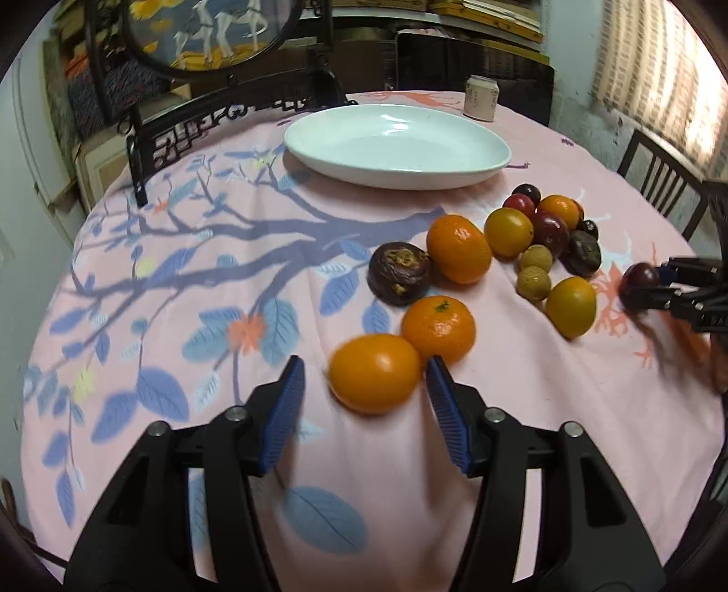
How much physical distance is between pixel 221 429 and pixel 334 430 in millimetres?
63

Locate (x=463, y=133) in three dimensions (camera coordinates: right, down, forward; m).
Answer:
(0.136, -0.211, 0.322)

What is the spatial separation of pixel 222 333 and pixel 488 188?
0.886ft

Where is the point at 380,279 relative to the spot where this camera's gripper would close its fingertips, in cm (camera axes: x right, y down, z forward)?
(1.0, -4.0, 2.8)

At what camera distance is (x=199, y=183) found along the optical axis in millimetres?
276

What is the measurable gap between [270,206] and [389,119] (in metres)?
0.25

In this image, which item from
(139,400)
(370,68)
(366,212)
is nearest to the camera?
(139,400)

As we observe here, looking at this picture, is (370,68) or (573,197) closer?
(573,197)

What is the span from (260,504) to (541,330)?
180 mm

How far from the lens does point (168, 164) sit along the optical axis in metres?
0.32

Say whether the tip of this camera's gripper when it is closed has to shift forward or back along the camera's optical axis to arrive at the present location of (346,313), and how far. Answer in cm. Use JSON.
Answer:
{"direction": "forward", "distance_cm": 2.9}

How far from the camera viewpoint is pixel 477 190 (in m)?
0.25

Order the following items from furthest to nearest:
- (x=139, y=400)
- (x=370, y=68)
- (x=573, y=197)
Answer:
(x=370, y=68) > (x=573, y=197) > (x=139, y=400)

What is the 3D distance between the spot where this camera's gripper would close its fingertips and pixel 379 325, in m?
0.03

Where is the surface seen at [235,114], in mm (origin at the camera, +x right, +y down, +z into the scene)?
(-206, -279, 350)

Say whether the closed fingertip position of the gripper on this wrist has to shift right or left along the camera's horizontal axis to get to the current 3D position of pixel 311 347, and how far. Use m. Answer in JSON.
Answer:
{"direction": "left", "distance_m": 0.027}

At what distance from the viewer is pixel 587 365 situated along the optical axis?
129 millimetres

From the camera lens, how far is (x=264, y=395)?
0.09m

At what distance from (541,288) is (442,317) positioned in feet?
0.26

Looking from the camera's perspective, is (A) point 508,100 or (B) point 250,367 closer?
(B) point 250,367

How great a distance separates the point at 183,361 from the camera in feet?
0.45

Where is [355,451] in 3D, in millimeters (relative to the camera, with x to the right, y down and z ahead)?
(-4, 73, 110)

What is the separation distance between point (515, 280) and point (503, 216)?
0.148 feet

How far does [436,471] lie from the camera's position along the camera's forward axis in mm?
103

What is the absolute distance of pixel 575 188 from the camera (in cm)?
27.4

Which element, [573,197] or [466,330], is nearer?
[466,330]

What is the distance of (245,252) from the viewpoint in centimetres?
19.4
